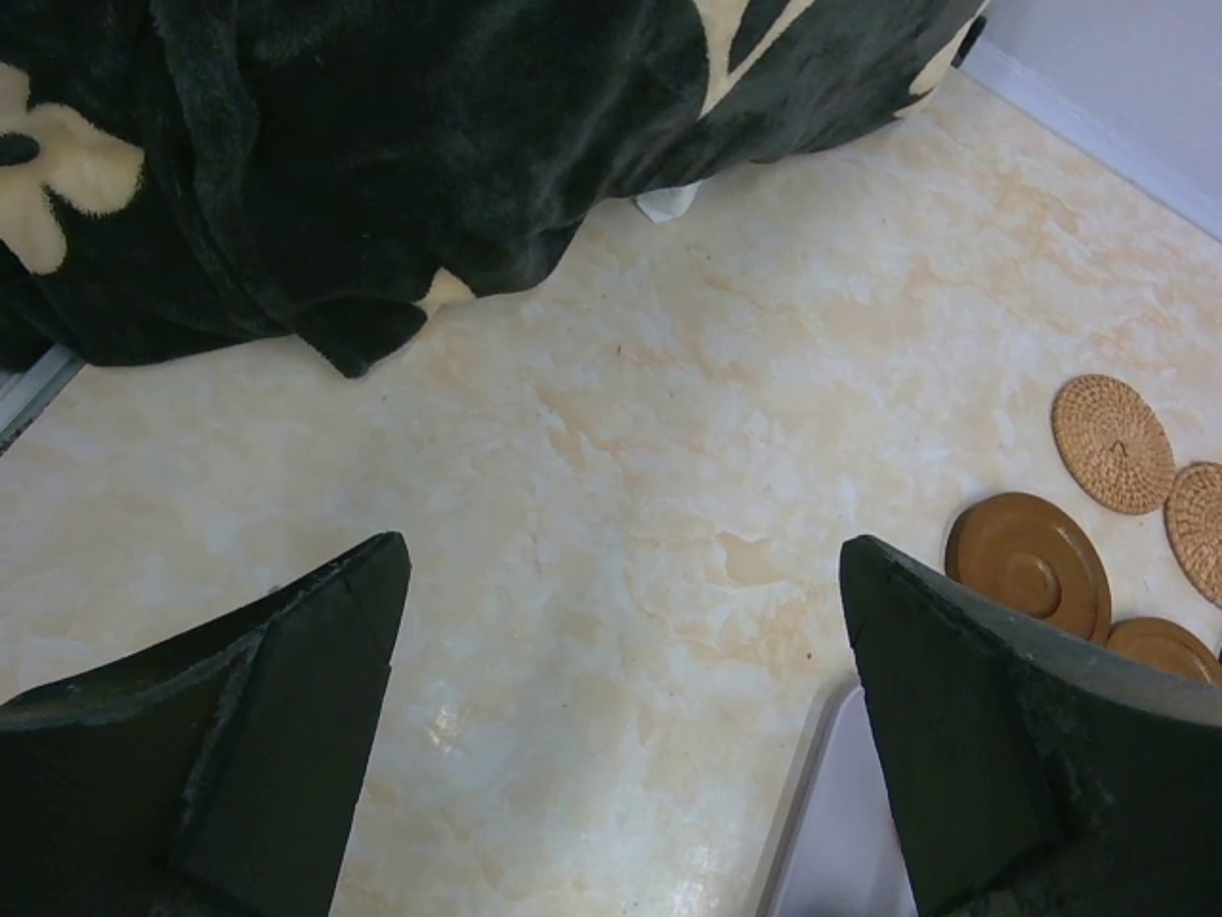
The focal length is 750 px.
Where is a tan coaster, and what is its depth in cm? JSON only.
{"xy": [1114, 444], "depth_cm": 49.8}
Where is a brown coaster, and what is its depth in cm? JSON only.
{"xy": [1016, 549], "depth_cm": 44.1}
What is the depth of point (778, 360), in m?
0.45
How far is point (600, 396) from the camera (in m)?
0.40
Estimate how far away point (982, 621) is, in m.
0.10
